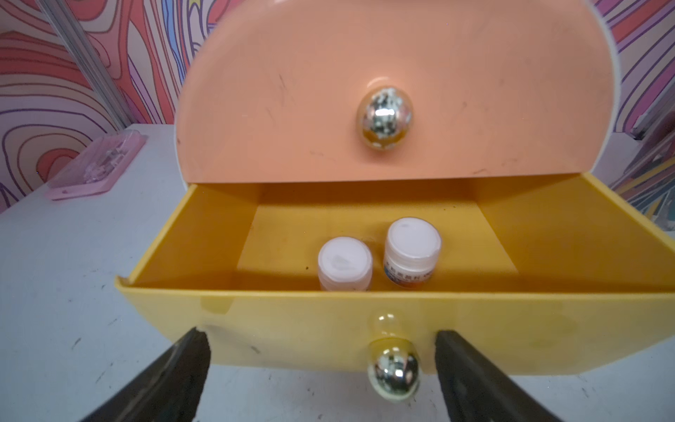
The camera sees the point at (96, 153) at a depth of 0.499 m.
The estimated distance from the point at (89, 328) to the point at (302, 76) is 0.352 m.
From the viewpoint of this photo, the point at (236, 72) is 0.097 m away.
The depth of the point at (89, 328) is 0.265 m.
